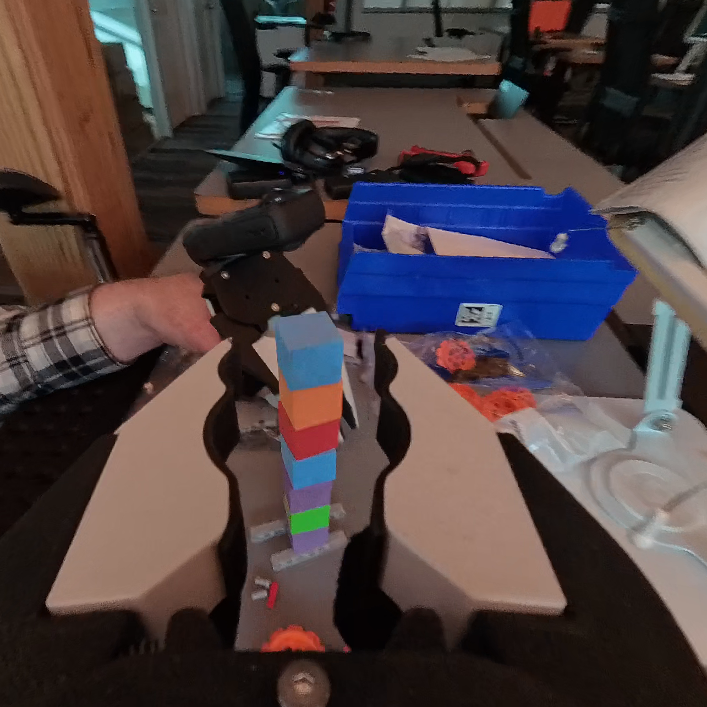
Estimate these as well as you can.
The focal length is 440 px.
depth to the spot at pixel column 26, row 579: 0.057 m
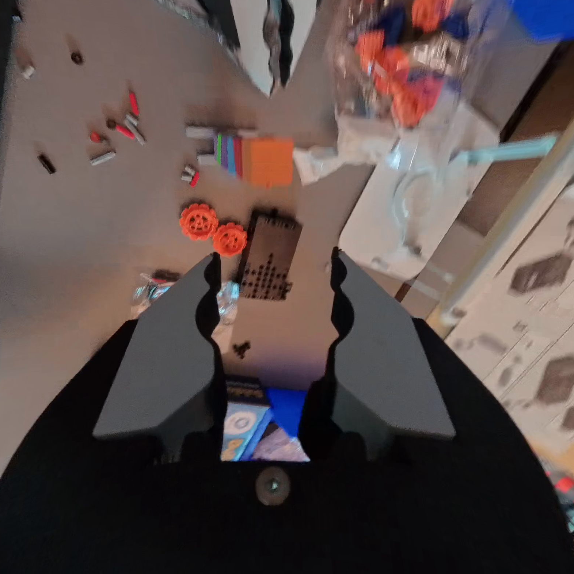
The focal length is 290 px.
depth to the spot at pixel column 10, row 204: 0.258 m
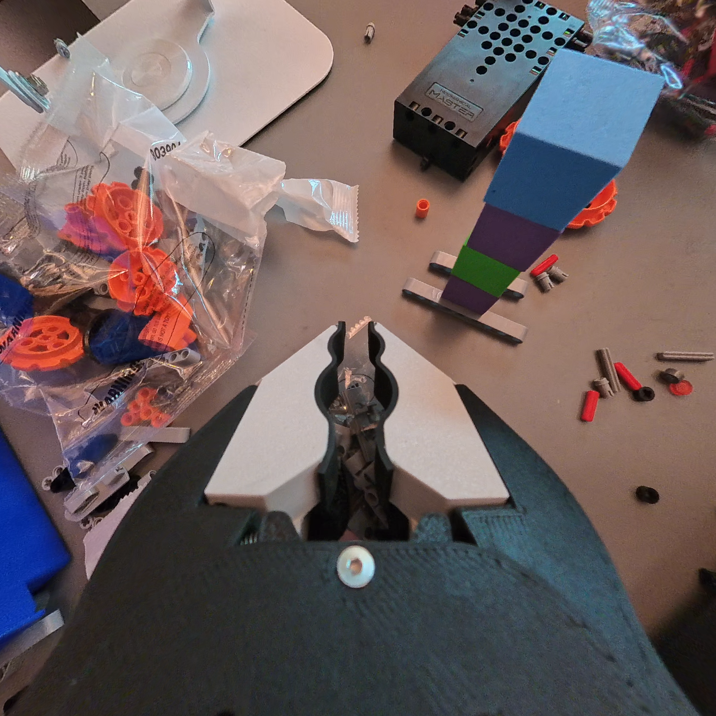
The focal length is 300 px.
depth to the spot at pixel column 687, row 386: 0.151 m
